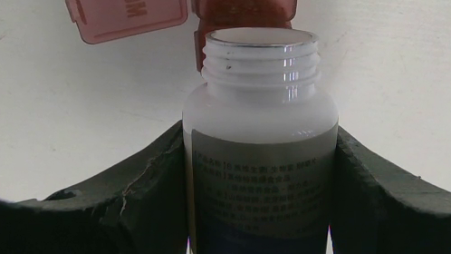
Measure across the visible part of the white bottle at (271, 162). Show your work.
True span: about 4.5 cm
Endpoints: (187, 162), (332, 162)
Span in the image = 332 - 187 = 145 px
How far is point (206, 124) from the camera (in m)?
0.10
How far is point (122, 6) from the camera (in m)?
0.12
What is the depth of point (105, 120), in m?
0.20
